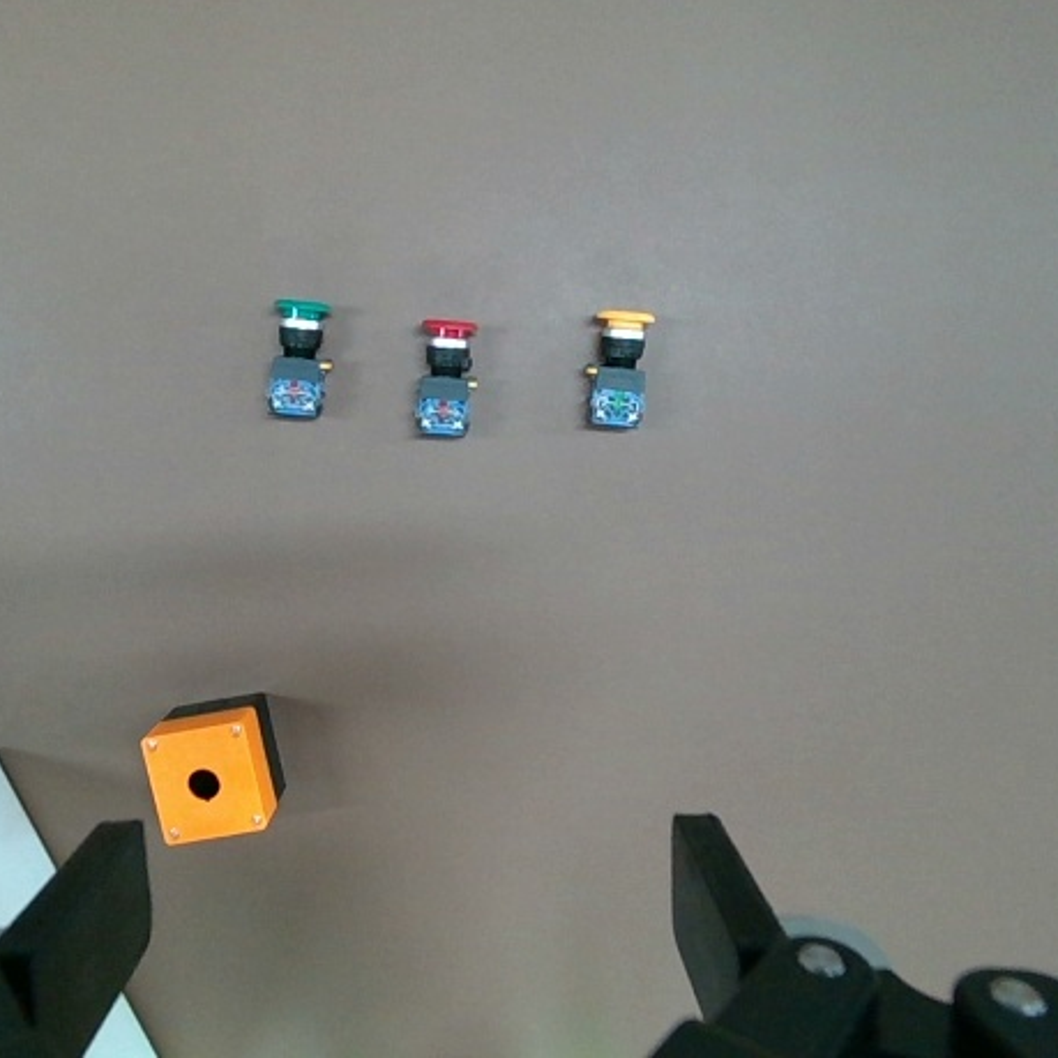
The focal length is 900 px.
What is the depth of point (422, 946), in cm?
68.0
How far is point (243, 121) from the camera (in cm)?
60.3
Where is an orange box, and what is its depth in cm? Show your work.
Position in the image: (215, 771)
Edges: (200, 703), (227, 836)
Apparent span = √((227 − 200)² + (836 − 703)²) = 136 px
Actual span ≈ 9.5 cm
Distance = focal length × actual span / apparent span = 900 × 9.5 / 136 = 62.9 cm
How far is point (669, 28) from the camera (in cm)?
59.0
